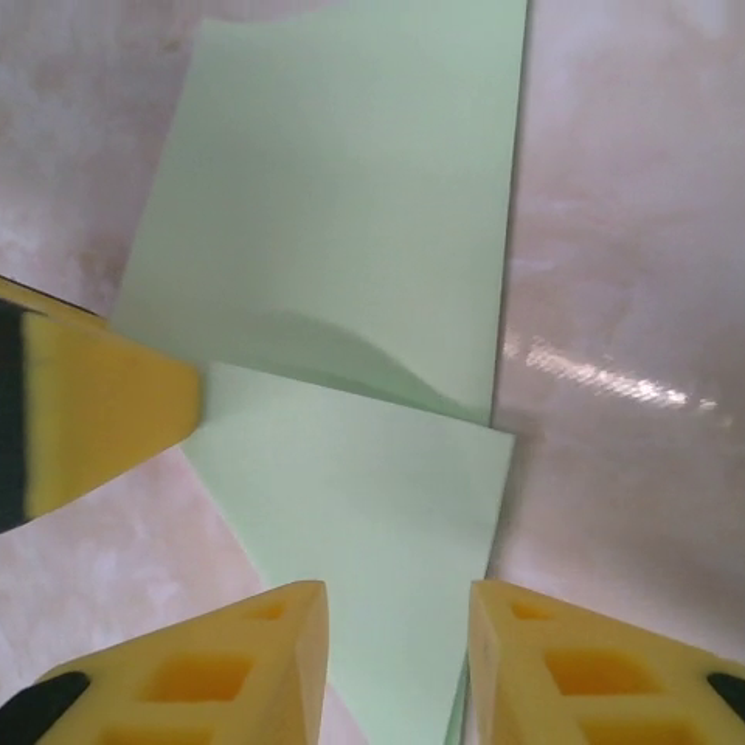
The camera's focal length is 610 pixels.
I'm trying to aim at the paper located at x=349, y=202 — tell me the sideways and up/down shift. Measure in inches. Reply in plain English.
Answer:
0.5 in to the left and 1.8 in up to line up with the paper located at x=349, y=202.
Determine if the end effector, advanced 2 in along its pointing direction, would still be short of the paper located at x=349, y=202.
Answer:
Yes.
